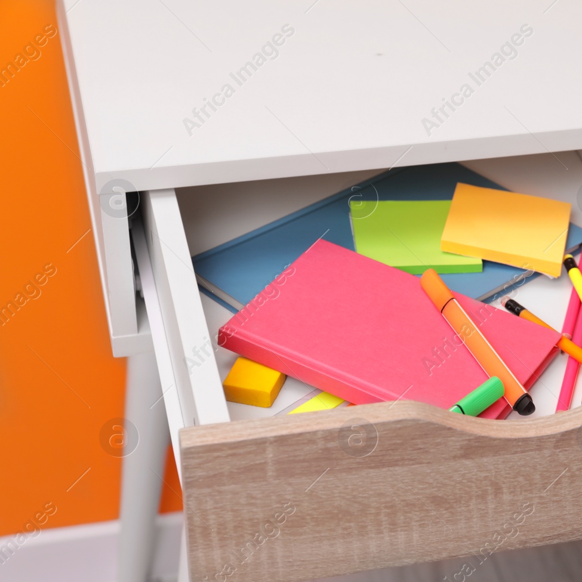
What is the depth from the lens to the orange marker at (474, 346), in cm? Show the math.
Edges: (423, 273), (531, 414)
Actual span parallel to the image plane ≈ 11.7 cm
Span in pixels = sqrt((531 - 423)^2 + (414 - 273)^2) = 178 px
Focal length ≈ 2470 px
Depth = focal length * actual span / span in pixels = 2470 * 11.7 / 178 = 162.4 cm
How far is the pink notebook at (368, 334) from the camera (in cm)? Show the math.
Edges: (269, 285), (527, 386)
Actual span parallel to the image plane ≈ 18.3 cm
Span in pixels = sqrt((527 - 269)^2 + (386 - 285)^2) = 277 px
Depth = focal length * actual span / span in pixels = 2470 * 18.3 / 277 = 163.2 cm
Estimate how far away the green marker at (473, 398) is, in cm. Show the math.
Edges: (452, 412), (498, 378)
Actual span parallel to the image plane ≈ 3.6 cm
Span in pixels = sqrt((498 - 452)^2 + (412 - 378)^2) = 57 px
Depth = focal length * actual span / span in pixels = 2470 * 3.6 / 57 = 156.0 cm
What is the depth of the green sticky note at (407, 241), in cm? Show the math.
Edges: (350, 202), (481, 270)
Actual span parallel to the image plane ≈ 10.4 cm
Span in pixels = sqrt((481 - 350)^2 + (270 - 202)^2) = 148 px
Depth = focal length * actual span / span in pixels = 2470 * 10.4 / 148 = 173.6 cm
